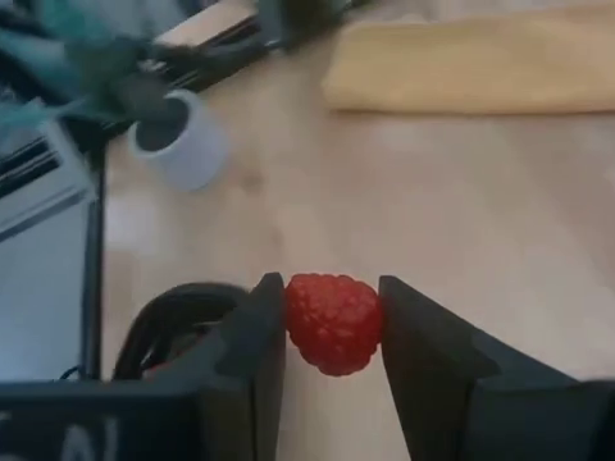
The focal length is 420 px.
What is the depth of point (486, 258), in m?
0.347
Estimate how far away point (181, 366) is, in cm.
6.1
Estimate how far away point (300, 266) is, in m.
0.411
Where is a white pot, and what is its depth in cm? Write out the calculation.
Pixel: (187, 160)
Edges: (155, 169), (210, 114)
Size in pixels = √((210 − 155)² + (169 − 114)²) = 78 px
Real size ≈ 9.1 cm
Distance from the camera = focal length × real size / size in pixels = 420 × 9.1 / 78 = 49.0 cm
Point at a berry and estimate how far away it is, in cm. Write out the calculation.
Pixel: (332, 302)
Edges: (334, 275), (334, 375)
Size in pixels = 375 − 275 = 100 px
Real size ≈ 2.4 cm
Distance from the camera = focal length × real size / size in pixels = 420 × 2.4 / 100 = 10.1 cm
